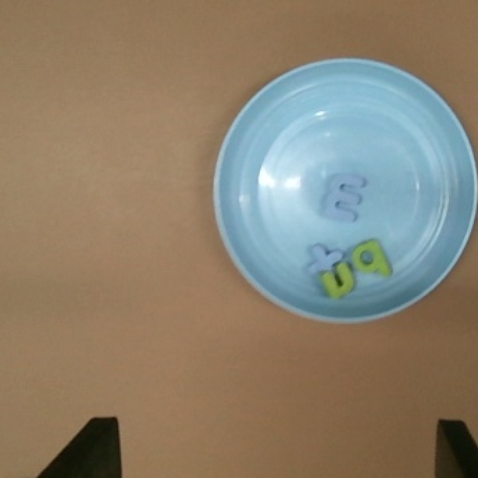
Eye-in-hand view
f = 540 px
What's the left/right, up/down, in/out move that gets the jaws onto the blue plate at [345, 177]?
3.6 cm right, 9.3 cm up and 26.8 cm forward
